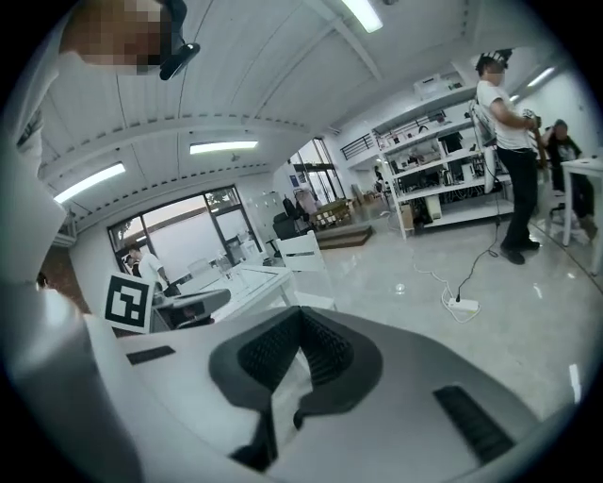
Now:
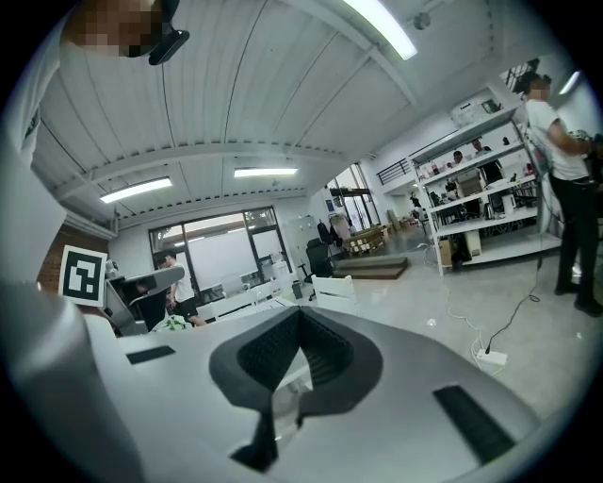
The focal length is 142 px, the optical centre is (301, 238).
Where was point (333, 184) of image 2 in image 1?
[296, 159]
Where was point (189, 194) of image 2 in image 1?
[145, 180]
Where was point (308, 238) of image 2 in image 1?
[274, 213]
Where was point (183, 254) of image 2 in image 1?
[146, 246]
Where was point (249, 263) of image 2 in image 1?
[216, 247]
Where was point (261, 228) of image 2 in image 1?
[225, 209]
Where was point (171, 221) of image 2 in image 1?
[128, 213]
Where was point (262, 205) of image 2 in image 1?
[223, 184]
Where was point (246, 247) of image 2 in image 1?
[211, 231]
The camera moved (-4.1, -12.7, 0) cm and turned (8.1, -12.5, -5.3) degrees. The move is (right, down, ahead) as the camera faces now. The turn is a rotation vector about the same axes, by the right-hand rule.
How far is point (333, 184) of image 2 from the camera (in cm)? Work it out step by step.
In image 1: (296, 159)
Lens distortion: small
With the camera's turn undone = (296, 159) rotated by (-8.1, 12.5, 5.3) degrees = (333, 184)
Disparity in x = 333 - 333 = 0 px, too small to triangulate
Estimated depth: about 575.1 cm
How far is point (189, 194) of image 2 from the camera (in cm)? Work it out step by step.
In image 1: (145, 180)
Lens distortion: too large to triangulate
Estimated depth: about 265.5 cm
